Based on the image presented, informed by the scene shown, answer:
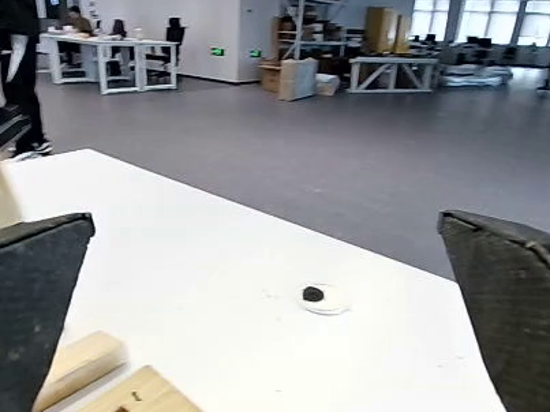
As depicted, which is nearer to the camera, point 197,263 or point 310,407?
point 310,407

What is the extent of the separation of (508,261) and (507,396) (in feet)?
0.078

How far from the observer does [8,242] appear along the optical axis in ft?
0.218

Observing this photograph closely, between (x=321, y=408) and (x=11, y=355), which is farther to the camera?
(x=321, y=408)

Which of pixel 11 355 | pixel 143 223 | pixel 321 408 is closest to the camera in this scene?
pixel 11 355

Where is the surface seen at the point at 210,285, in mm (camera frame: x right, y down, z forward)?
(-72, 90, 462)

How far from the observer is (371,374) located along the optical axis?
35.8cm

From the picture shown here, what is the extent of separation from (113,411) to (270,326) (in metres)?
0.166

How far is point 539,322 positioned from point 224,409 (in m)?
0.294

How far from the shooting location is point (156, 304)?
1.397 feet

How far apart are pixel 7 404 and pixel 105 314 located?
37.4cm

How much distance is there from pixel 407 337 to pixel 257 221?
0.282 metres

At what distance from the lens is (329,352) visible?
1.240 ft

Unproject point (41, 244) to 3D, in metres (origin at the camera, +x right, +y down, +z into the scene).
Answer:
(-0.043, 0.007, 0.074)

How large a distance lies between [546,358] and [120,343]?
0.336 m

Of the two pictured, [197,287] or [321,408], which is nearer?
[321,408]

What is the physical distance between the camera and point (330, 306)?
440 mm

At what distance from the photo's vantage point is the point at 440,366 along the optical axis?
14.62 inches

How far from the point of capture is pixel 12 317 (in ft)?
0.217

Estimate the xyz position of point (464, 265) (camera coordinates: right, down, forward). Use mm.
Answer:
(39, 12, 88)

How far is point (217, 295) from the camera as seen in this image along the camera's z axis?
44.7cm

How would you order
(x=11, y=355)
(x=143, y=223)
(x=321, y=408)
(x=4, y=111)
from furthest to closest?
(x=143, y=223), (x=321, y=408), (x=4, y=111), (x=11, y=355)

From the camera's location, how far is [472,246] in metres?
0.085
